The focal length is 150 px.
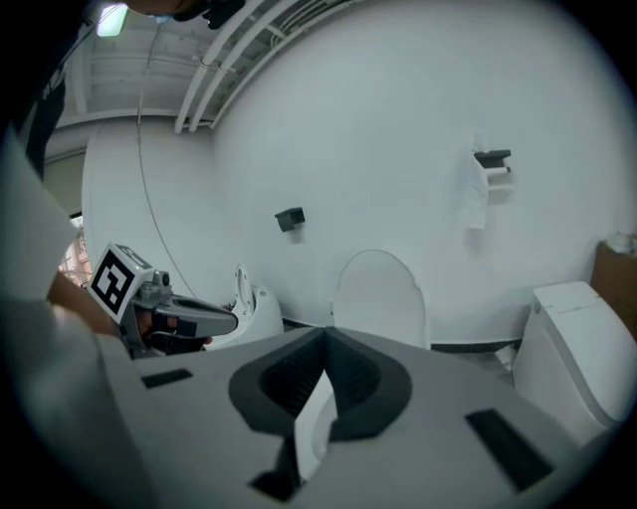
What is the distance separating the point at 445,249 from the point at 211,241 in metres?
2.08

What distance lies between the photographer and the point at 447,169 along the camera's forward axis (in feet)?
1.69

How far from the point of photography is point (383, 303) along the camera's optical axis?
0.51 meters

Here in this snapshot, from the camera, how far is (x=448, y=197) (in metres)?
0.55

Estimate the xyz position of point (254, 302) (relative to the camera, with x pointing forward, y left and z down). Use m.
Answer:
(1.048, 0.528, 0.378)

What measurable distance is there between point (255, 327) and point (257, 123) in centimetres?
163.6

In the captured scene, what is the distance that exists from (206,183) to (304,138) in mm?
1420

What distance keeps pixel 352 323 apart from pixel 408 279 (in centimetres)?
28.7

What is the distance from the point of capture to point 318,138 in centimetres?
78.6

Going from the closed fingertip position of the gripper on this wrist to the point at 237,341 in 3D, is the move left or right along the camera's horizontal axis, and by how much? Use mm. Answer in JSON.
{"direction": "left", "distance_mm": 567}

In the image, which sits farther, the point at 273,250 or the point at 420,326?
the point at 273,250

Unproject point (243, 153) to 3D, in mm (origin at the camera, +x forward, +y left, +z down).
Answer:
(1172, 765, -941)

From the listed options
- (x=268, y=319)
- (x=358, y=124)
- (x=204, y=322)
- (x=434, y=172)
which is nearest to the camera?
(x=204, y=322)

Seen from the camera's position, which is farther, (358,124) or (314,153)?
(314,153)

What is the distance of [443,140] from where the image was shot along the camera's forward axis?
0.48 meters

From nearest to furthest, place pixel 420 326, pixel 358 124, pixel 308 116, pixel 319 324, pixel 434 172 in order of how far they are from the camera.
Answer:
pixel 420 326 < pixel 434 172 < pixel 358 124 < pixel 308 116 < pixel 319 324

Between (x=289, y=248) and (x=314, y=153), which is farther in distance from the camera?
(x=289, y=248)

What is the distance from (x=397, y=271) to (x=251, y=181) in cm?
136.4

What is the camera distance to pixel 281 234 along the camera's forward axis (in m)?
1.18

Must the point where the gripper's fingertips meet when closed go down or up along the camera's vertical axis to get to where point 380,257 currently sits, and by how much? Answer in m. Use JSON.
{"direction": "up", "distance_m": 0.035}

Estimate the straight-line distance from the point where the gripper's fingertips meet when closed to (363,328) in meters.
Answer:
0.54

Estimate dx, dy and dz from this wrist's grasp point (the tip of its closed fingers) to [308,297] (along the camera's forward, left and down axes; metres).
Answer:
(1.134, 0.130, 0.328)

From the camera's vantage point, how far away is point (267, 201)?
1.16 m

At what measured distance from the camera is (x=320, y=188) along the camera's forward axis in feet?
2.90

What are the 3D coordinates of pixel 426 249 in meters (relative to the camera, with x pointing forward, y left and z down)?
(0.671, -0.512, -0.019)

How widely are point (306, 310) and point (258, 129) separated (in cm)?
164.6

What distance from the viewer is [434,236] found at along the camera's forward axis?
63.5 cm
